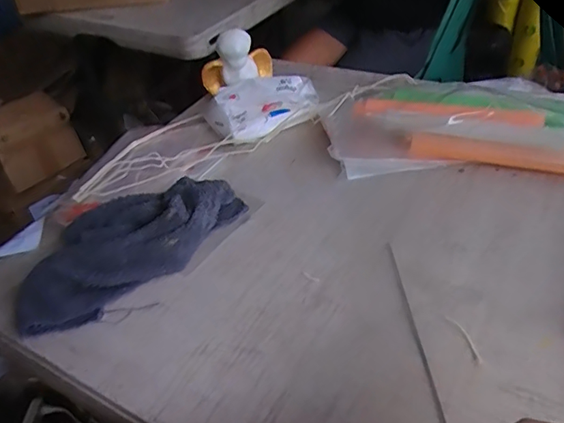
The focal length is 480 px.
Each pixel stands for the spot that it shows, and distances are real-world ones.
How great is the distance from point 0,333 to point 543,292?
467mm

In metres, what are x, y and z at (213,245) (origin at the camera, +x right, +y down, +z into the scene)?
(-0.068, 0.033, 0.478)

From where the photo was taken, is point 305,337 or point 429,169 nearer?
point 305,337

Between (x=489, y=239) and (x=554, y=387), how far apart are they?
0.15 meters

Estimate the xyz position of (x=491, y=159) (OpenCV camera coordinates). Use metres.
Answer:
(0.227, -0.056, 0.529)

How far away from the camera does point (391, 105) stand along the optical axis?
54.9 centimetres

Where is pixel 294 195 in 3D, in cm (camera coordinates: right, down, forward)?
(1.4, -1.8, 53.3)

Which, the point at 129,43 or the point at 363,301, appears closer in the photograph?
the point at 363,301

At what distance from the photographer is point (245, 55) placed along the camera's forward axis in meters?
0.66

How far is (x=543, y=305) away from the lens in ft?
1.29

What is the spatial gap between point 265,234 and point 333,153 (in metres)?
0.13

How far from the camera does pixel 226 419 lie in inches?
13.44

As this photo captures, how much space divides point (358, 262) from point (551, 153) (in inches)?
9.61

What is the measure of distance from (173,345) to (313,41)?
1.04m

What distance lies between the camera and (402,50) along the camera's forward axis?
1252mm

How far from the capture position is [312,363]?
0.37 metres

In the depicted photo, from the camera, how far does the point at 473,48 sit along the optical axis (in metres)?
1.62

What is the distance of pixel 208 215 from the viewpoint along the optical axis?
1.528 ft

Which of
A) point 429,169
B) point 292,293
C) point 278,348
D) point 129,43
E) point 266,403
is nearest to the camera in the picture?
point 266,403

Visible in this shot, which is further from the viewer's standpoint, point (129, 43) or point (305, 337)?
point (129, 43)

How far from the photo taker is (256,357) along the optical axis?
378 millimetres

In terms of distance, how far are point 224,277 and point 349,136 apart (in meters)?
0.23

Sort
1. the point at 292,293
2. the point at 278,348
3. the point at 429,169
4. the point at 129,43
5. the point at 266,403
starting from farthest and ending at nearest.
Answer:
the point at 129,43 > the point at 429,169 > the point at 292,293 > the point at 278,348 > the point at 266,403
